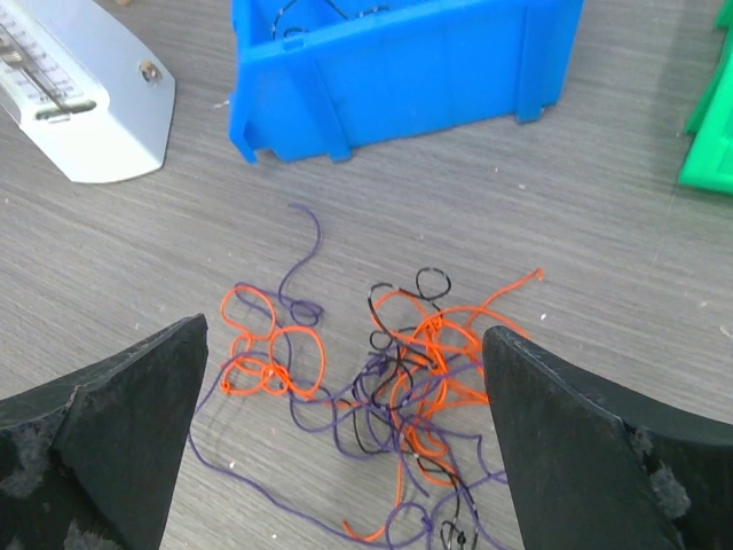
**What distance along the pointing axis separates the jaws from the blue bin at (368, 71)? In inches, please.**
8.0 in

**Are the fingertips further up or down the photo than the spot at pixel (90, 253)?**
down

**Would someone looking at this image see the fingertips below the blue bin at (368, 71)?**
yes

